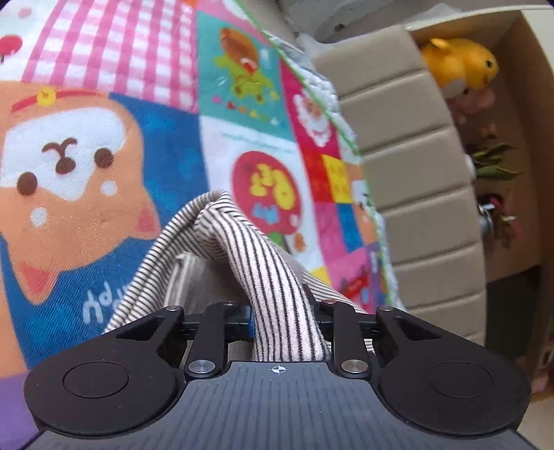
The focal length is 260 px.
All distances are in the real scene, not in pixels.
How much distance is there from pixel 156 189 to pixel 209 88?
0.494ft

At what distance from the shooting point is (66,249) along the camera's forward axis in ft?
0.403

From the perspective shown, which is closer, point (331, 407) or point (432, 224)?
point (331, 407)

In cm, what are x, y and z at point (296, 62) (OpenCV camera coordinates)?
(4.6, -40.9, 54.0)

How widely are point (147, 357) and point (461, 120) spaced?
1319mm

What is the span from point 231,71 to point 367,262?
0.441m

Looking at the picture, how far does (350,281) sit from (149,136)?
386 millimetres

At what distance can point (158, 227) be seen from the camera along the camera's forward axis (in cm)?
18.3

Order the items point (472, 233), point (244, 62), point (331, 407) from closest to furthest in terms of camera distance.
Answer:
point (331, 407) < point (244, 62) < point (472, 233)

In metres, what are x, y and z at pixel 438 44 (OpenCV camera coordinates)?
(0.541, -0.624, 0.577)

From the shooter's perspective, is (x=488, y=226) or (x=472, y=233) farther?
(x=488, y=226)

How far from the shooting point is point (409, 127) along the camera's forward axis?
2.109 ft

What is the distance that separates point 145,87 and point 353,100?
66.1 centimetres

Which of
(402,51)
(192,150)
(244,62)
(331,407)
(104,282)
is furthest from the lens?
(402,51)

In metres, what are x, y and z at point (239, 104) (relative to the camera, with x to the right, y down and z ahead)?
(-0.049, -0.160, 0.300)

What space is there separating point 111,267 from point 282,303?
0.124 m

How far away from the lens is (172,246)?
0.470ft

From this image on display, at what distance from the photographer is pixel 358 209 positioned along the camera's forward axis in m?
0.565

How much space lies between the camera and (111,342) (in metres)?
0.064

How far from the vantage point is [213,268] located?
14.8cm

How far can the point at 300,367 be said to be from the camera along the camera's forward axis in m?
0.062

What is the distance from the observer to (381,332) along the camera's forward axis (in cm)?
8.5

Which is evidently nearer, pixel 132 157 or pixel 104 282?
pixel 104 282
